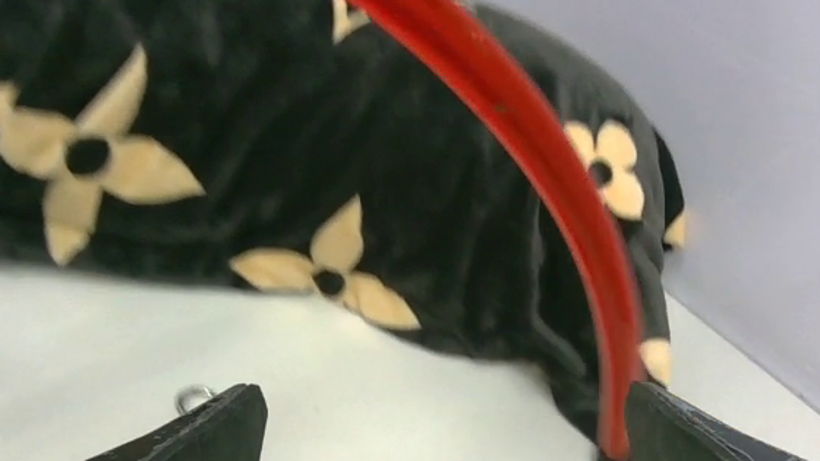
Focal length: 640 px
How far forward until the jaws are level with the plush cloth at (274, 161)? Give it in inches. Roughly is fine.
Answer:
Still 12 in.
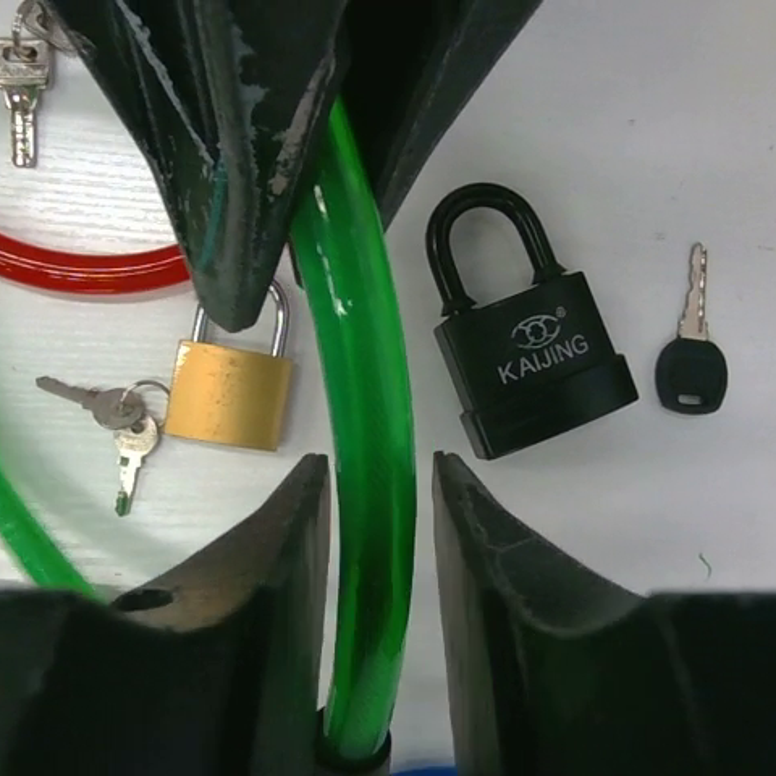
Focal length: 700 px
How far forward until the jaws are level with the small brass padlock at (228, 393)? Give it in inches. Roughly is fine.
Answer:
Still 2 in.
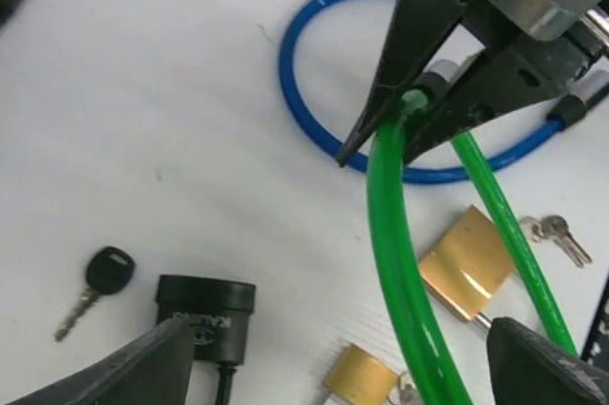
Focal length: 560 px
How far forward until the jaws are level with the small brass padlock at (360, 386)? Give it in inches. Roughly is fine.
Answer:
Still 3 in.
